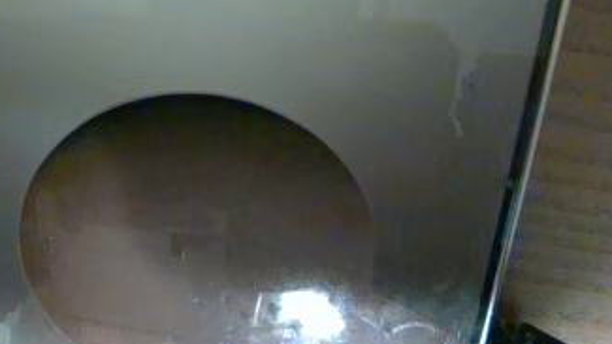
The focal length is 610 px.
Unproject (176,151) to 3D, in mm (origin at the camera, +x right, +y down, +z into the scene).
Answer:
(-15, -2, 71)

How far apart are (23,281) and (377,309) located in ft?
0.156

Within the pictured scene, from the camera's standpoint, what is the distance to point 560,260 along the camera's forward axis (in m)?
0.096

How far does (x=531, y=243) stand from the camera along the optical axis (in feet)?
0.310

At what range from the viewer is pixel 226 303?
0.083 meters

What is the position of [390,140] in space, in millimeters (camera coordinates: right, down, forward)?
(9, -4, 73)

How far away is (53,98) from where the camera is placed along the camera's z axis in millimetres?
66

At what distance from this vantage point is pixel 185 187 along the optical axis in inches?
2.90

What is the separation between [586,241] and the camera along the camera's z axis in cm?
9.5

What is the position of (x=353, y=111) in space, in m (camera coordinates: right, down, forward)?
(0.005, -0.007, 0.071)

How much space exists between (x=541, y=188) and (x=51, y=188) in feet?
0.215

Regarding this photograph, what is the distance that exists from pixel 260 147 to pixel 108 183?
1.9 cm

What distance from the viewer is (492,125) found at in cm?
7.3

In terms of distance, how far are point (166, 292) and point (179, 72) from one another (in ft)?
0.103

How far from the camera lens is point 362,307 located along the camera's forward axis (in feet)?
0.278

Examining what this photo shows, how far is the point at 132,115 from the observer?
68 mm

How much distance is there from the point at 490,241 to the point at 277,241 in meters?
0.026
